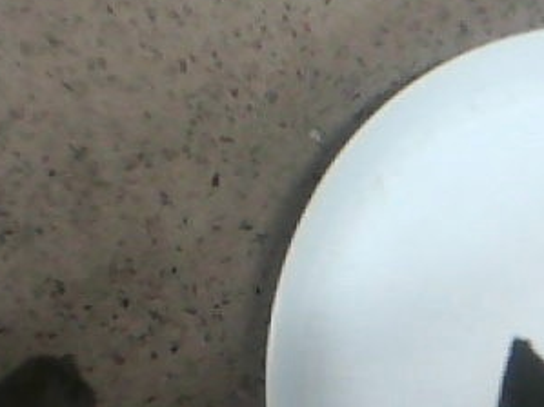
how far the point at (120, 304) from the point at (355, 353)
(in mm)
roughly 56 mm
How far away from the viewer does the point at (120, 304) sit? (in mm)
That's 209 mm.
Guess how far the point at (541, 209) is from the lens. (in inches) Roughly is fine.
Somewhere near 9 in.
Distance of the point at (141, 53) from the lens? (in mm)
About 228 mm from the camera.
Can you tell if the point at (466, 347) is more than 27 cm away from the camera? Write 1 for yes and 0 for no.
0
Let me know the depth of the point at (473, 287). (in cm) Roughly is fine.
Approximately 22 cm.
